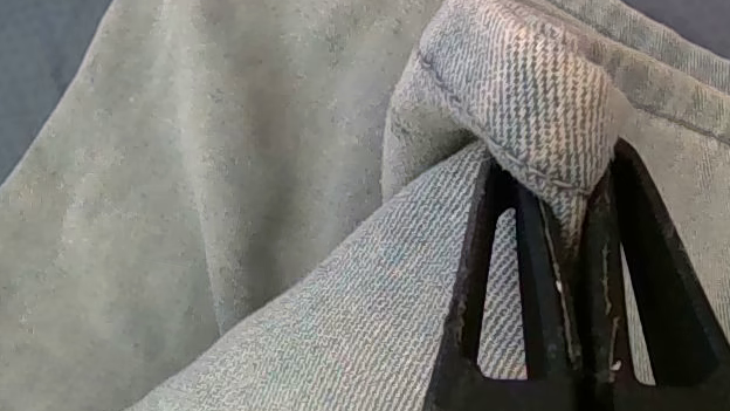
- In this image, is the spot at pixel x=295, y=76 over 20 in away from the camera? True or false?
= false
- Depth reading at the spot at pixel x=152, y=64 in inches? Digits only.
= 13.2
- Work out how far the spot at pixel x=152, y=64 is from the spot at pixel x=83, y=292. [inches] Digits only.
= 3.8
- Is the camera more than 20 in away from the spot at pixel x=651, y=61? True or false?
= false
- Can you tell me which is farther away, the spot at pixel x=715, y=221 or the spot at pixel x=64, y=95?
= spot at pixel x=64, y=95
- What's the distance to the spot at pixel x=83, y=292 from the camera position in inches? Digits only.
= 12.8
